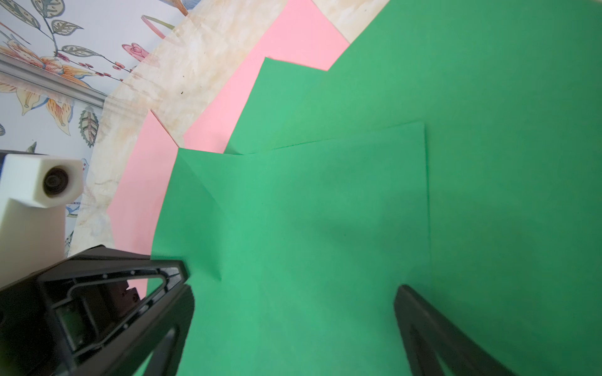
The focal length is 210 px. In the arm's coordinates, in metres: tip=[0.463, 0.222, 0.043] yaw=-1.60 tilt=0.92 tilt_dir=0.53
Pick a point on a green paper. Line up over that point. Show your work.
Green paper: pixel (295, 229)
Going straight down, the gripper lands at: (322, 290)
Offset right in the image: about -0.017 m
Offset up in the image: about 0.032 m
Image right, in the arm's axes = (cos(yaw), sin(yaw)) = (cos(-1.60), sin(-1.60)) = (-0.029, -1.000)
Image up, in the arm's axes = (-sin(yaw), cos(yaw)) = (1.000, -0.029)
Move = offset right * image right + offset up * image up = -0.017 * (-0.029, -1.000) + 0.032 * (1.000, -0.029) = (0.032, 0.016) m
Target = tip + move = (0.463, 0.222) + (0.032, 0.016) = (0.495, 0.238) m
Length of the move = sqrt(0.032^2 + 0.016^2) = 0.036 m
Lined up before the move (within 0.02 m)? 0.036 >= 0.02, so no
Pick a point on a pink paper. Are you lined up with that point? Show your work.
Pink paper: pixel (134, 208)
Going straight down, the gripper lands at: (322, 290)
Offset right in the image: about -0.299 m
Offset up in the image: about 0.068 m
Image right, in the arm's axes = (cos(yaw), sin(yaw)) = (cos(-1.60), sin(-1.60)) = (-0.029, -1.000)
Image up, in the arm's axes = (-sin(yaw), cos(yaw)) = (1.000, -0.029)
Move = offset right * image right + offset up * image up = -0.299 * (-0.029, -1.000) + 0.068 * (1.000, -0.029) = (0.077, 0.297) m
Target = tip + move = (0.463, 0.222) + (0.077, 0.297) = (0.540, 0.519) m
Length of the move = sqrt(0.077^2 + 0.297^2) = 0.307 m
Lined up (within 0.02 m)? 0.307 >= 0.02, so no
